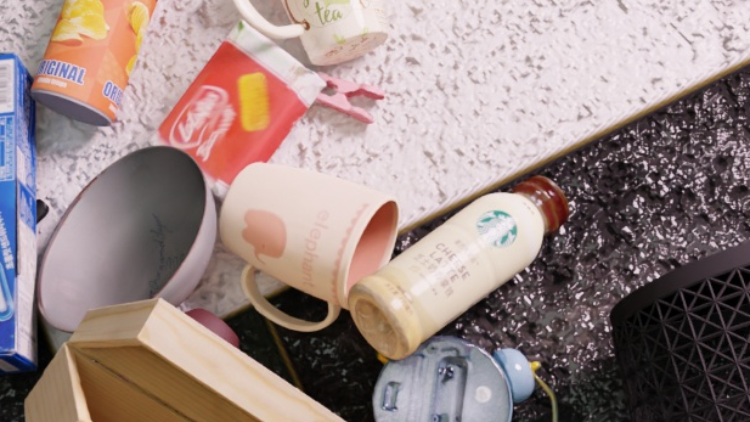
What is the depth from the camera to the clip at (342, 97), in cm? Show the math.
Edge pixels: (320, 74), (382, 99)
Physical size across the view: about 4.8 cm
Size in the image = sqrt((382 - 320)^2 + (99 - 74)^2) = 67 px
Focal length: about 1120 px
Depth = focal length * physical size / size in the image = 1120 * 4.8 / 67 = 80.2 cm
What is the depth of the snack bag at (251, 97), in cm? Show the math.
Edge pixels: (315, 72), (218, 195)
Physical size across the view: about 11.1 cm
Size in the image = sqrt((315 - 218)^2 + (195 - 72)^2) = 157 px
Depth = focal length * physical size / size in the image = 1120 * 11.1 / 157 = 79.2 cm
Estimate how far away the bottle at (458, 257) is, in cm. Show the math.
Edge pixels: (362, 335), (560, 187)
Physical size across the view: about 16.1 cm
Size in the image = sqrt((560 - 362)^2 + (335 - 187)^2) = 247 px
Depth = focal length * physical size / size in the image = 1120 * 16.1 / 247 = 73.0 cm
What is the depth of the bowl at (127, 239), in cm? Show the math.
Edge pixels: (187, 154), (49, 327)
Physical size across the view: about 15.2 cm
Size in the image = sqrt((187 - 49)^2 + (327 - 154)^2) = 221 px
Depth = focal length * physical size / size in the image = 1120 * 15.2 / 221 = 77.0 cm
